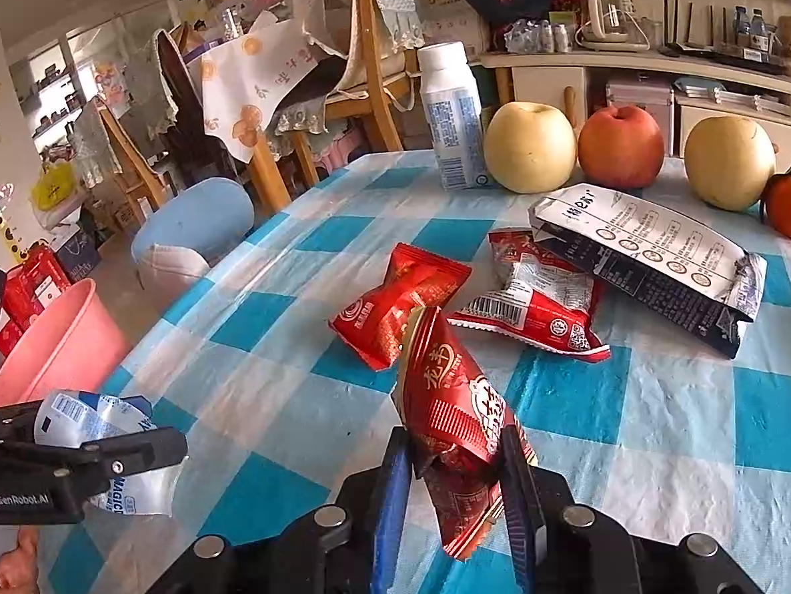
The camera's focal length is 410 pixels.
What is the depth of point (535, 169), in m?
0.301
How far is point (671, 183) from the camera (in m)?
0.312
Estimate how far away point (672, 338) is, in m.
0.194
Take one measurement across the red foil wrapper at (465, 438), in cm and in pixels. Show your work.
Actual size ≈ 7.1 cm
Endpoints: (419, 307), (495, 520)
Apparent size = sqrt((495 - 419)^2 + (520 - 307)^2) = 226 px
